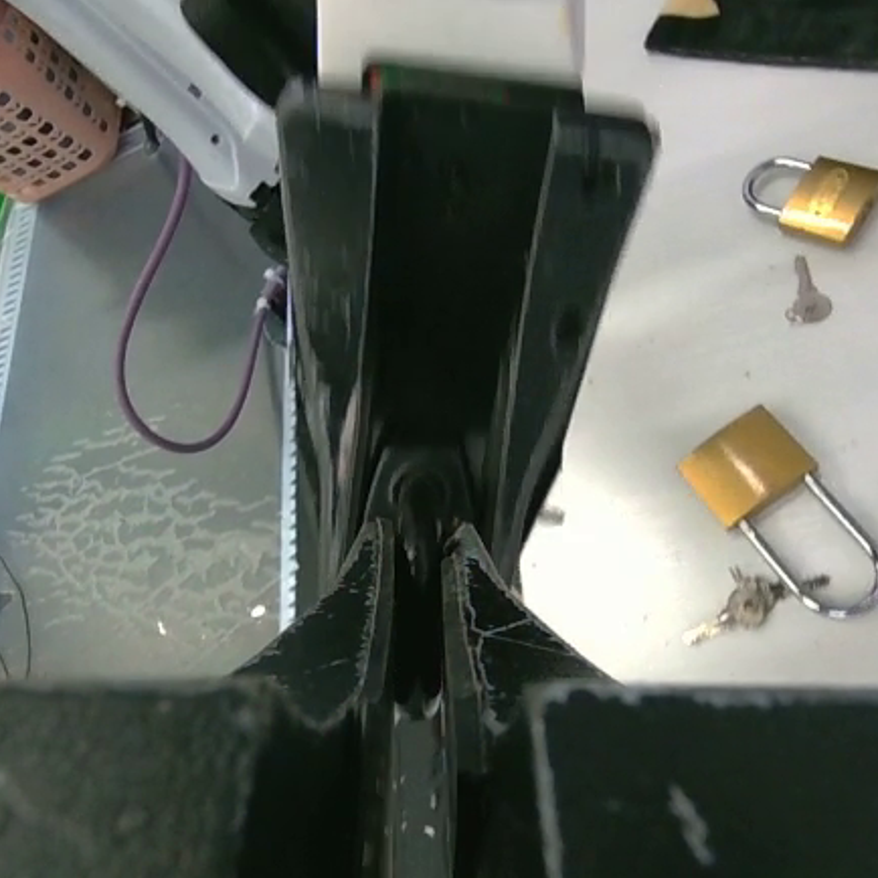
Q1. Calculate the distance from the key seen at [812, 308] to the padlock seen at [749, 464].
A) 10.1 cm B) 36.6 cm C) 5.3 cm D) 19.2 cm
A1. A

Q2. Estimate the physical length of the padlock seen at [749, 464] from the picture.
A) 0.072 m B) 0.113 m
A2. B

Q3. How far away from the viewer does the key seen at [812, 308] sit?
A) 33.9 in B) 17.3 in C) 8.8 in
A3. B

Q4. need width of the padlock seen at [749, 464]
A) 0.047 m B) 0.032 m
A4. A

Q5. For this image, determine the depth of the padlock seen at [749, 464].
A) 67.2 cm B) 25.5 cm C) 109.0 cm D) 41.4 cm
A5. D

